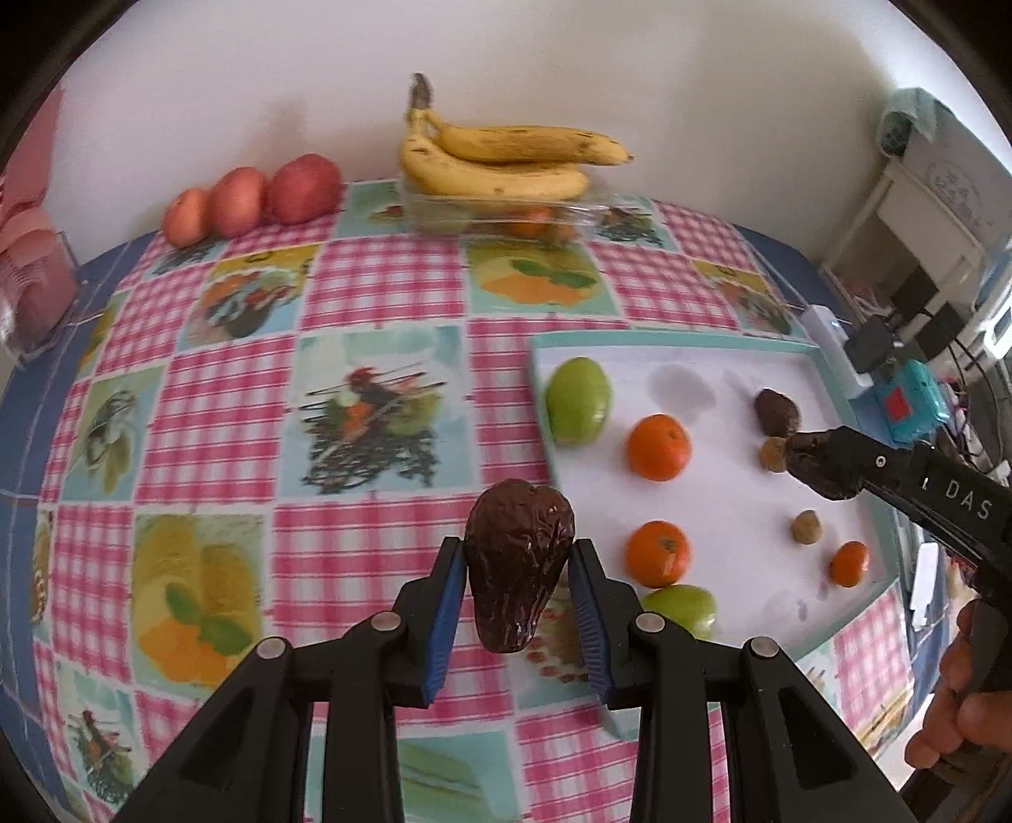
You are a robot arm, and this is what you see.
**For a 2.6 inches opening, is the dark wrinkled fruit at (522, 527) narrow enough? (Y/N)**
Y.

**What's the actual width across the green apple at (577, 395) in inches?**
1.5

